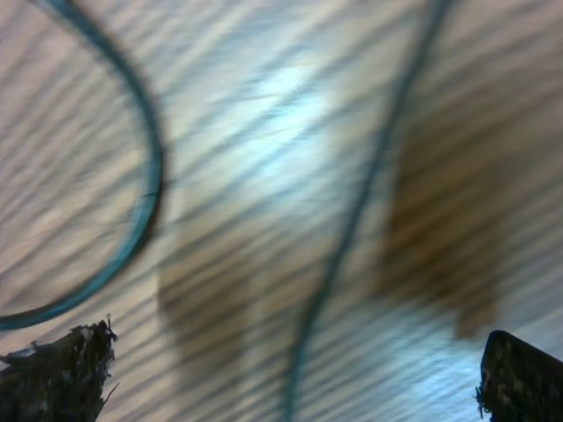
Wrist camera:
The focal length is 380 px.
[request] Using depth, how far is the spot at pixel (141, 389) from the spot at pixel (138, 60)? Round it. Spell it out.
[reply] eleven centimetres
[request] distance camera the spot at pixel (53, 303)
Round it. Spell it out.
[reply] thirteen centimetres
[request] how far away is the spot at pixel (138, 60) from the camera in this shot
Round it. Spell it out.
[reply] eleven centimetres
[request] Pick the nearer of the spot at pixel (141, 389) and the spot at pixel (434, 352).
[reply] the spot at pixel (434, 352)
